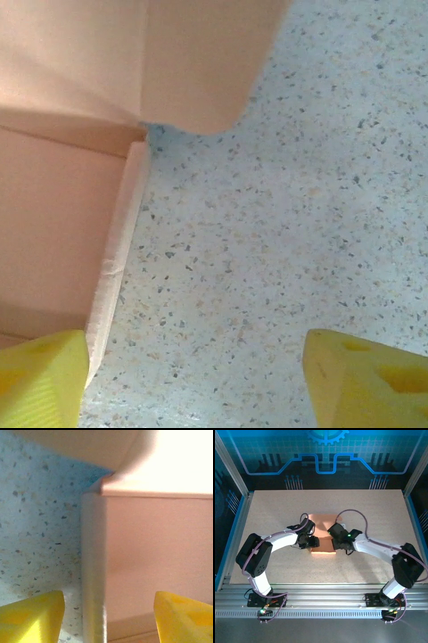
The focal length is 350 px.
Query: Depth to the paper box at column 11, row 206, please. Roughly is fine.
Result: Measured from the camera, the paper box at column 11, row 206 is 0.17 meters away.
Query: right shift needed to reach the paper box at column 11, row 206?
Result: No
